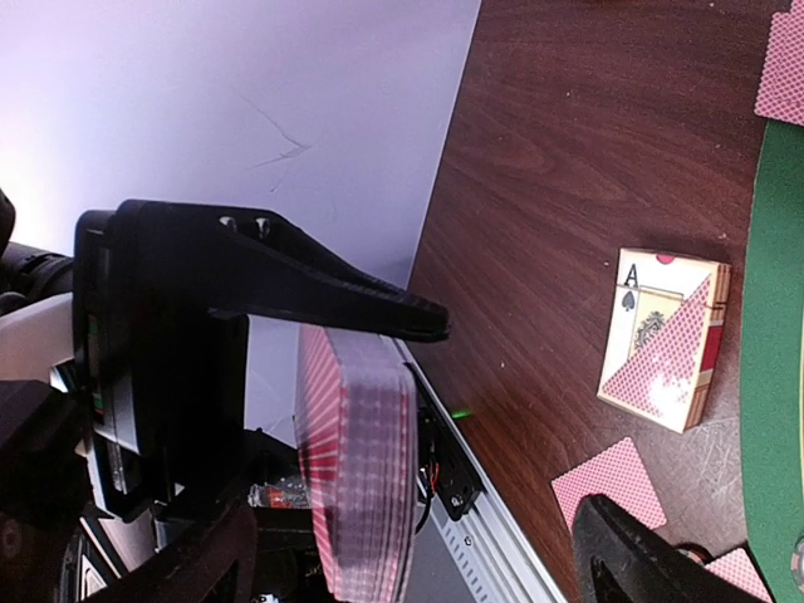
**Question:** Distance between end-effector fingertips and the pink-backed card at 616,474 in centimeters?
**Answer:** ~21.2 cm

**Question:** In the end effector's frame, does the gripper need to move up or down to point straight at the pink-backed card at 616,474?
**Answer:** down

